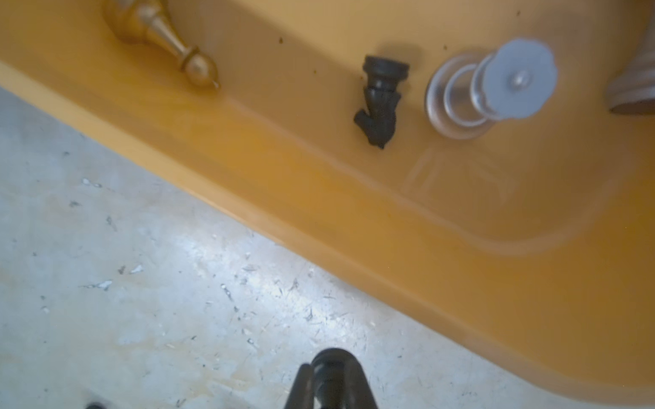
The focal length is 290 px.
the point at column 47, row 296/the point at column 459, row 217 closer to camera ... the point at column 459, row 217
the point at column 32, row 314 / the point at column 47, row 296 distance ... 0.015 m
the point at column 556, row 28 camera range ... 0.108 m
